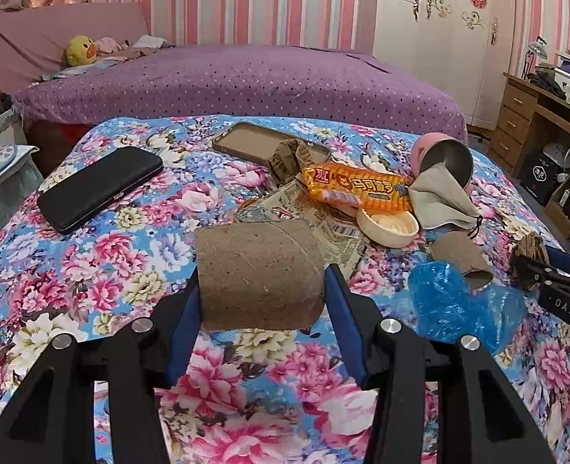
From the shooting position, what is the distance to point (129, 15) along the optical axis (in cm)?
174.3

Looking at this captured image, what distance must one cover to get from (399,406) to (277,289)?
0.07 m

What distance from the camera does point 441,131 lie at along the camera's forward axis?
93.0 centimetres

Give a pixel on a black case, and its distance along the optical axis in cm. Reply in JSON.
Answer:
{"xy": [101, 189], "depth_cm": 24.8}

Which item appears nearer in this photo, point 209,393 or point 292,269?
point 292,269

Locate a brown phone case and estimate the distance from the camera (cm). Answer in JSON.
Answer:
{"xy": [261, 141], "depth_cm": 36.4}

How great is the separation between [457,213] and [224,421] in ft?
0.91

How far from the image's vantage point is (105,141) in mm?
341

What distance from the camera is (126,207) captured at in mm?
248

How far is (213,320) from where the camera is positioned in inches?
4.33

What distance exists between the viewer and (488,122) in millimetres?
2160

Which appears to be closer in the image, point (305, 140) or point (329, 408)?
point (329, 408)

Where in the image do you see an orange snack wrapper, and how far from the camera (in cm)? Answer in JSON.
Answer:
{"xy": [356, 186], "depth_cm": 26.9}

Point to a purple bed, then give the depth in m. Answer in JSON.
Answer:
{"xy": [243, 81], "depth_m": 0.857}

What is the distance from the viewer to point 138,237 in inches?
8.77

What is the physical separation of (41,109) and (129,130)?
982 millimetres

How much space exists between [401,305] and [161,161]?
288 mm

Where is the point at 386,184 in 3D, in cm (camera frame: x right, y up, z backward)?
(10.9, 4.9, -28.5)

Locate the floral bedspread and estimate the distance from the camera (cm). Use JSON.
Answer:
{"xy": [38, 300], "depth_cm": 15.1}

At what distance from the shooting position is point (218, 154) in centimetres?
34.0

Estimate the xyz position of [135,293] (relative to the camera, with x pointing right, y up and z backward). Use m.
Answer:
(-0.107, -0.047, -0.182)

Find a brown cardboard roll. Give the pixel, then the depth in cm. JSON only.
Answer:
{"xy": [261, 259], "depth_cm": 11.3}
